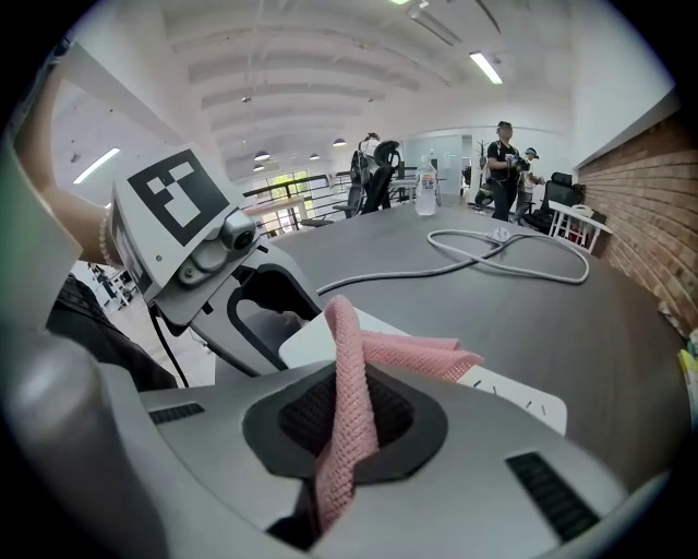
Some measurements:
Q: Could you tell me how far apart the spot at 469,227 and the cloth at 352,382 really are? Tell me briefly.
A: 50.8 centimeters
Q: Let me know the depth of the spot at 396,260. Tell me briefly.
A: It's about 29.6 centimeters away.
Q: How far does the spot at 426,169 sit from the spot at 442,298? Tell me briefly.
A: Around 48.3 centimeters.
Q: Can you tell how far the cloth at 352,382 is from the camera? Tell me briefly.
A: Roughly 7.6 centimeters.
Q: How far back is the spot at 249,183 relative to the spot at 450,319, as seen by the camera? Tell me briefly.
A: 430.7 centimeters behind.
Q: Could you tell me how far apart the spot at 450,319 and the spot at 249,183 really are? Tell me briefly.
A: Just about 635.9 centimeters.
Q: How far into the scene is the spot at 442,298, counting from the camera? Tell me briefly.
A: I'd estimate 19.8 centimeters.
